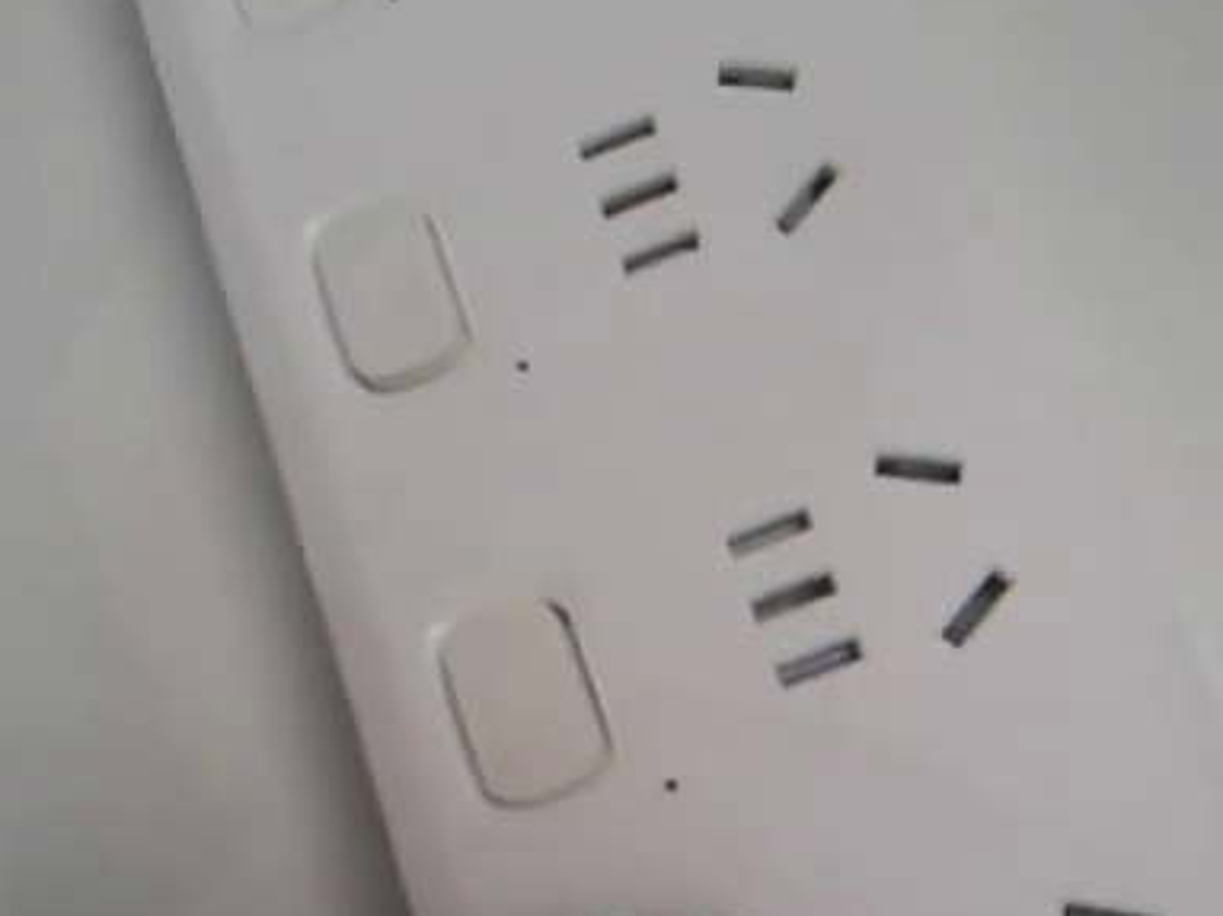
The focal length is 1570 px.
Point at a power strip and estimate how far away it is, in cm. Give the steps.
Location: (736, 604)
Opposite edges: (387, 817), (1125, 557)
Apparent span = sqrt((1125 - 387)^2 + (817 - 557)^2) = 782 px
Actual span ≈ 6.8 cm
Distance = focal length * actual span / apparent span = 1570 * 6.8 / 782 = 13.7 cm
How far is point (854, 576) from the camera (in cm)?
13.8
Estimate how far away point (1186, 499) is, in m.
0.164
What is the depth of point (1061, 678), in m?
0.134
